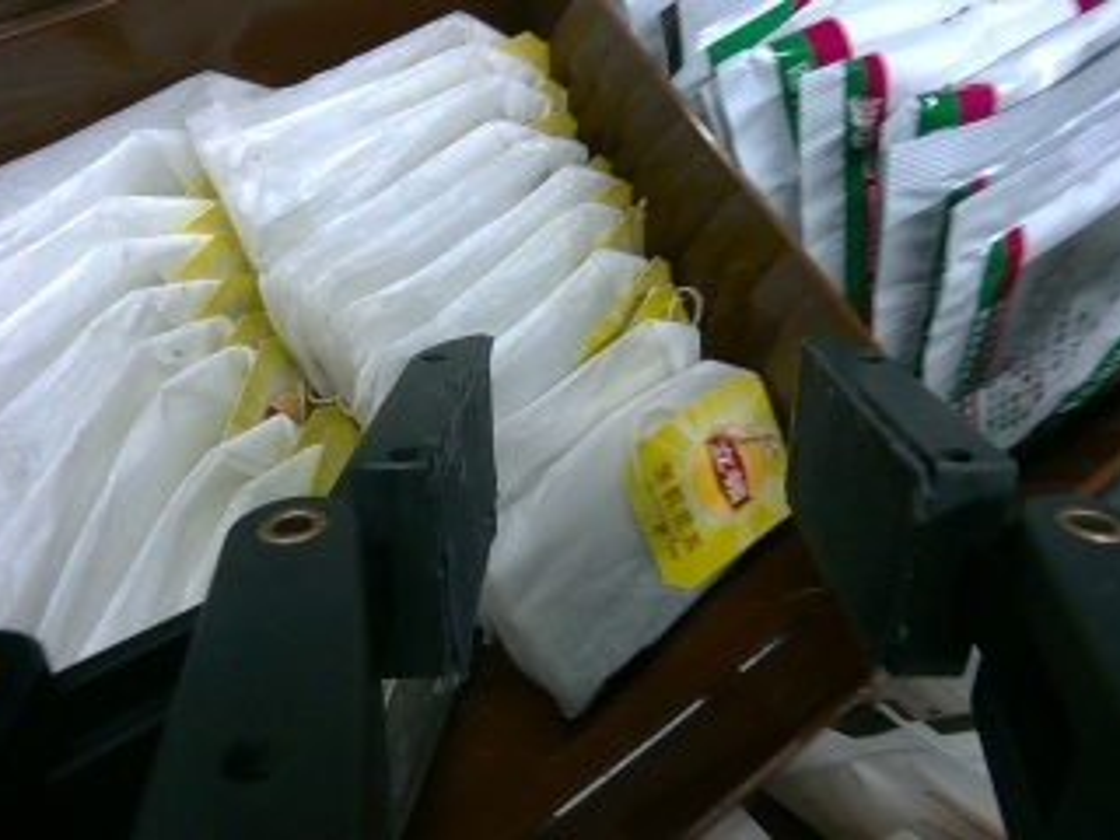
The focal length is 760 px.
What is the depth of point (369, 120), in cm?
11.7
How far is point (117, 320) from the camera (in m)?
0.102
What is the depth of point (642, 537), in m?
0.118
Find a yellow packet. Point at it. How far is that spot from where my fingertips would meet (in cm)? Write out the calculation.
Where the fingertips would meet: pixel (660, 463), depth ~ 11.2 cm
Yellow packet: pixel (708, 470), depth ~ 12.2 cm
Ahead = object depth - fingertip depth = 12.2 - 11.2 = 1.0 cm
Right of the fingertips ~ 0.9 cm
Down from the fingertips ~ 0.2 cm
Straight-line distance = sqrt(ahead**2 + right**2 + down**2) = sqrt(1.0**2 + 0.9**2 + 0.2**2) = 1.4 cm
